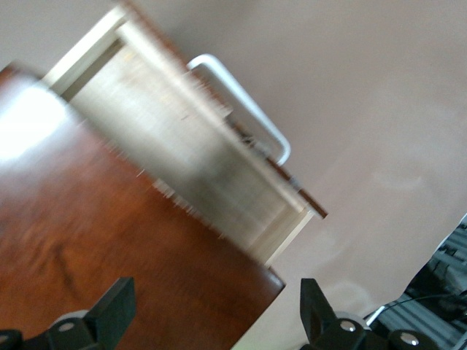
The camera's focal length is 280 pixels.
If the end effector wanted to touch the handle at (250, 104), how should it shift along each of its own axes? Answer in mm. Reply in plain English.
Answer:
To get to the handle at (250, 104): 29 mm to the right, 138 mm up and 208 mm forward.
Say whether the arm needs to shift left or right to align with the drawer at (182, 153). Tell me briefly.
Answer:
Hmm, left.
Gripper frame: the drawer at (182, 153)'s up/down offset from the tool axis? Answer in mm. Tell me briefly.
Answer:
Moving 76 mm up aligns it.
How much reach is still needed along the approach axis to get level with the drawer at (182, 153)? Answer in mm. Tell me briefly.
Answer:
Looks like 201 mm.
